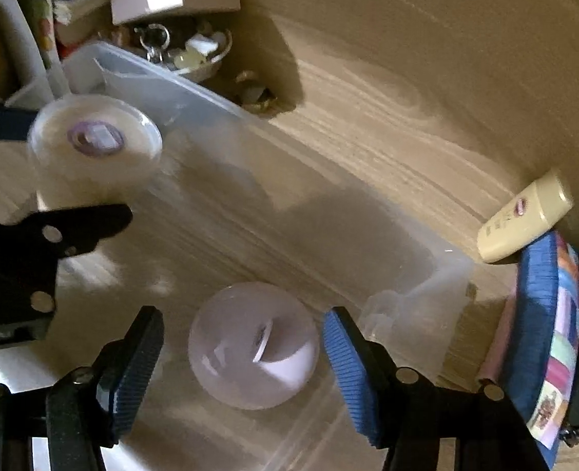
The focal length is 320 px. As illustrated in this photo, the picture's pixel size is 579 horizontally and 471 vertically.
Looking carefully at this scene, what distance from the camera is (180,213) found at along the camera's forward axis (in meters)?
0.19

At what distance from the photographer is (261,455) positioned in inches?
5.51

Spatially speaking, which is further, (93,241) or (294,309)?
(294,309)

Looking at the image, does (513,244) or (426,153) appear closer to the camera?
(513,244)

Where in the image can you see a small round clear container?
[255, 346]

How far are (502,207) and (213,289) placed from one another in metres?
0.25

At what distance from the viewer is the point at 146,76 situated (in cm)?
15.2

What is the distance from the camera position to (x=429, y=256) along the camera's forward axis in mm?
144

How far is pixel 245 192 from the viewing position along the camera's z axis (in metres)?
0.19

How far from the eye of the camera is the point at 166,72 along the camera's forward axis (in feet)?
0.48

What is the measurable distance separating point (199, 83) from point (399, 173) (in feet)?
0.59

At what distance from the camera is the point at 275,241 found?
0.20 m

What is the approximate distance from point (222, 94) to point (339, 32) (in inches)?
4.05

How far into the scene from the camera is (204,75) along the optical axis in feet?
0.65

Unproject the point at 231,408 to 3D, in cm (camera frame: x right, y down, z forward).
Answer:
(-2.8, 9.2, 14.8)

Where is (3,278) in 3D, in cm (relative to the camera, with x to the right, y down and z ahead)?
(-7.9, 1.2, 6.1)

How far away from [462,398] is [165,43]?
0.25 m

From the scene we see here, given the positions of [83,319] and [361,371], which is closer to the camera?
[361,371]
